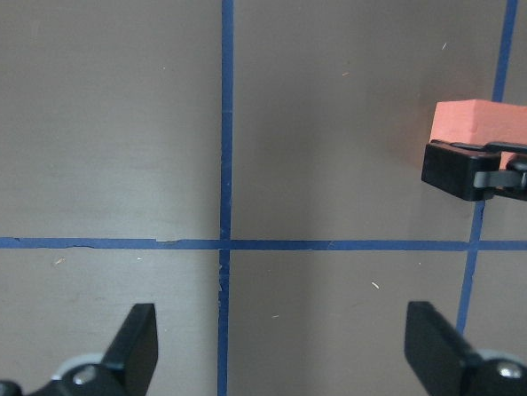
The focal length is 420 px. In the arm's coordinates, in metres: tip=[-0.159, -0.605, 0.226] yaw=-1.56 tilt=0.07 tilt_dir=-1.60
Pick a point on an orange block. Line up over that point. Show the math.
Orange block: pixel (476, 122)
Going straight down, the gripper lands at: (251, 203)
Error right in the image ≈ 0.169 m
Error up in the image ≈ 0.069 m
Image right, in the arm's axes = (cos(yaw), sin(yaw)) = (cos(-1.56), sin(-1.56)) = (0.011, -1.000)
Image up, in the arm's axes = (-sin(yaw), cos(yaw)) = (1.000, 0.011)
Move = error right × image right + error up × image up = 0.169 × (0.011, -1.000) + 0.069 × (1.000, 0.011) = (0.071, -0.168) m
Goal = tip + move = (-0.159, -0.605) + (0.071, -0.168) = (-0.088, -0.773) m
Length of the move = √(0.071² + (-0.168)²) = 0.182 m
Lined up before moving (within 0.02 m)? 0.182 ≥ 0.02, so no
